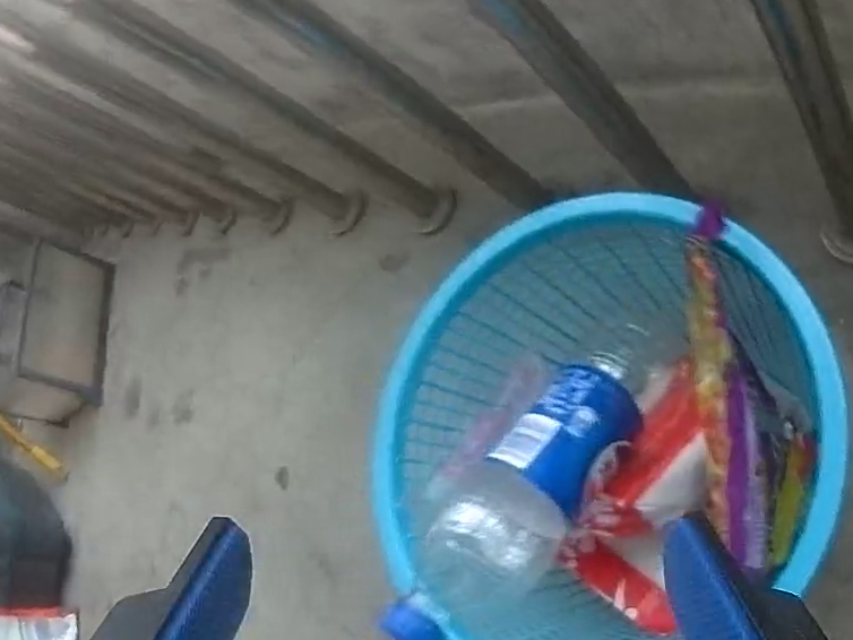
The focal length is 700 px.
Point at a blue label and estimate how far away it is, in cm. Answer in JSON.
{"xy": [561, 446], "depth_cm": 36.1}
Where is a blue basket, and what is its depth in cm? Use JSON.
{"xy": [542, 292], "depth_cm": 39.8}
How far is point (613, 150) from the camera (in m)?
0.43
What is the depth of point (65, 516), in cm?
113.3
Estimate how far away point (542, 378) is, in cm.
41.6
